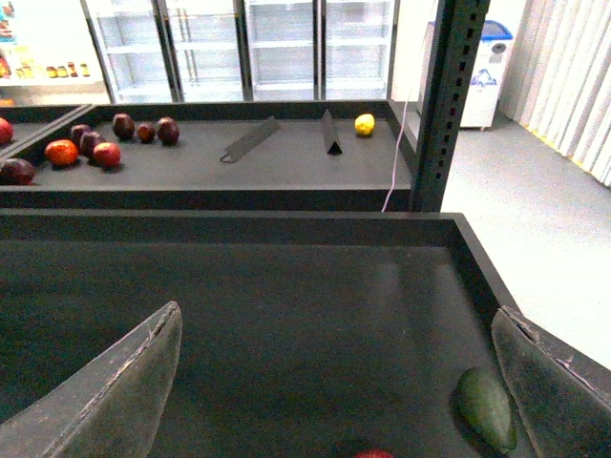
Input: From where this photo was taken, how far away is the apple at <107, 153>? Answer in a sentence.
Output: That's 116.9 cm.
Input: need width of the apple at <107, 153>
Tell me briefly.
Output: About 7.8 cm, judging by the image.
